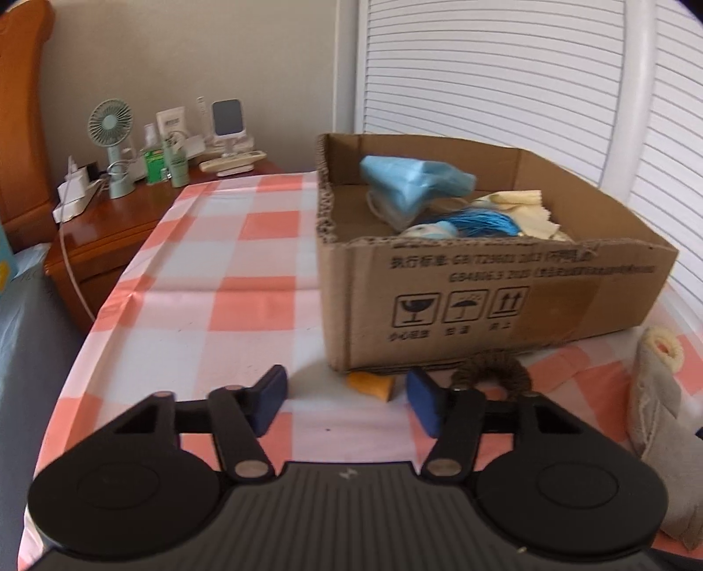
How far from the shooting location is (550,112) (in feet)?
1.321

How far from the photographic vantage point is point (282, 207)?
32.4 centimetres

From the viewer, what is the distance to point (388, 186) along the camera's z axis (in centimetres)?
24.0

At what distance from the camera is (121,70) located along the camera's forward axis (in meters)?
0.507

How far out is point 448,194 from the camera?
9.99 inches

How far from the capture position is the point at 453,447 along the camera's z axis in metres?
0.065

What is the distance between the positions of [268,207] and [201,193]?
106 millimetres

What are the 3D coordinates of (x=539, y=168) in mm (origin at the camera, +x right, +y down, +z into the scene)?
(218, -142, 308)

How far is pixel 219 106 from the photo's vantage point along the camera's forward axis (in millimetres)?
537

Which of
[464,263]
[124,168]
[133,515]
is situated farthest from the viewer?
[124,168]

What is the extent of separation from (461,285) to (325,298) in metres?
0.057

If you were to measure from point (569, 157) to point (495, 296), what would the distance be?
1.483 ft

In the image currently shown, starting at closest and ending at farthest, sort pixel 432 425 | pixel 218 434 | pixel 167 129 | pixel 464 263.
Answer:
pixel 218 434 → pixel 432 425 → pixel 464 263 → pixel 167 129

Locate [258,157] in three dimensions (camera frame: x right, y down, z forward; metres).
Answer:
(-0.179, -0.272, 0.600)

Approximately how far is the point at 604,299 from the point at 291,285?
0.205m

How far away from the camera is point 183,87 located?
626mm

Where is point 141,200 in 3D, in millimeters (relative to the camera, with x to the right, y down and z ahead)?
(-381, -171, 502)

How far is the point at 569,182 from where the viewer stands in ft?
0.861

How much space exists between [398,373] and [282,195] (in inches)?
10.08

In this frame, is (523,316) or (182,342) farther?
(182,342)

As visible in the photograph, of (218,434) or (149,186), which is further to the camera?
(149,186)

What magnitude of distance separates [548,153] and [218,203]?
0.510 m

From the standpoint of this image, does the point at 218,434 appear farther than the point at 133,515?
Yes
